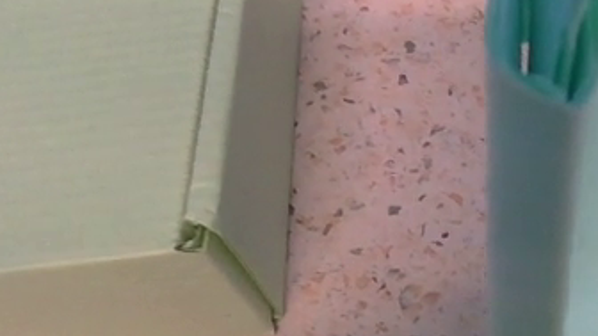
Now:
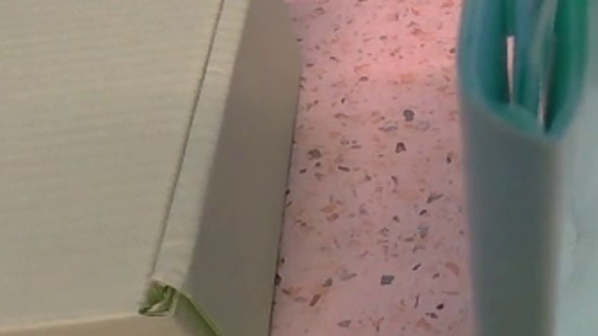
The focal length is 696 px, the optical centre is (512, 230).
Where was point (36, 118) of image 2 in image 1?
[56, 59]
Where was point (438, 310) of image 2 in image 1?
[443, 238]
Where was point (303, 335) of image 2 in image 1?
[318, 262]
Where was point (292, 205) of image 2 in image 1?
[301, 137]
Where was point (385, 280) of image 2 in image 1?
[392, 210]
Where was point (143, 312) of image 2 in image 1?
[178, 248]
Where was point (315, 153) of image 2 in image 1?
[321, 85]
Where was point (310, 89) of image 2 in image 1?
[312, 19]
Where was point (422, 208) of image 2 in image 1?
[426, 141]
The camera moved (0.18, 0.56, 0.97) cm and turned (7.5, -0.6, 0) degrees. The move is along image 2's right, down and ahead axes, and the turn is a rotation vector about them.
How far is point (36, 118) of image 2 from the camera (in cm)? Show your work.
Same point in image 1: (56, 59)
Lens distortion: too large to triangulate
Depth by eye ≈ 13.2 cm
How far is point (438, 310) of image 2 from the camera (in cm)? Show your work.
Same point in image 1: (443, 238)
Lens distortion: small
Without the rotation = (443, 238) rotated by (-7.5, 0.6, 0) degrees = (450, 330)
Shift in y = 330 - 310 = 20 px
Pixels from centre = 330 - 230 = 100 px
Depth = (focal length · move down - pixels from centre · move ahead) / shift = (696 · 0.56 - 100 · 0.97) / 20 = (389.76 - 97) / 20 = 292.76 / 20 = 14.6 cm
